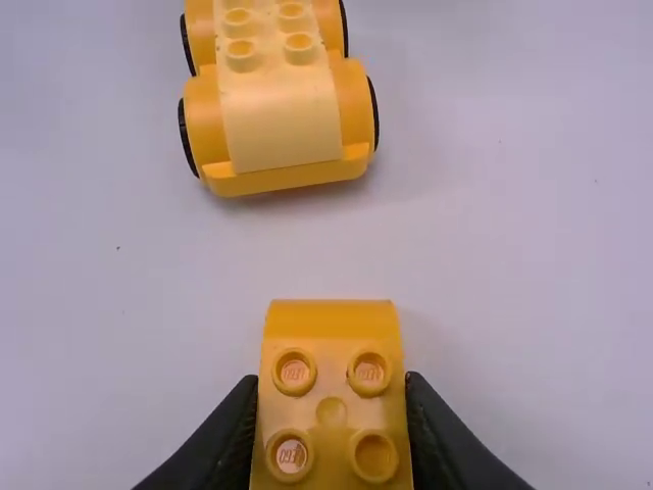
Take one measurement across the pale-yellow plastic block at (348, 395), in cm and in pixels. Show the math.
Real size ≈ 3.0 cm
Endpoints: (259, 395), (404, 395)
Size in the image = 404 − 259 = 145 px
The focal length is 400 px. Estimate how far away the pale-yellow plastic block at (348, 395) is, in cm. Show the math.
Depth = focal length × real size / size in the image = 400 × 3.0 / 145 = 8.3 cm
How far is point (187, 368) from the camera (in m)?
0.109
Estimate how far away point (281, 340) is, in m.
0.089
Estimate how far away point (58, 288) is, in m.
0.122
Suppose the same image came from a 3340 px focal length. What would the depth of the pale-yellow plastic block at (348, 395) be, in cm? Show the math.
Depth = focal length × real size / size in the image = 3340 × 3.0 / 145 = 69.1 cm
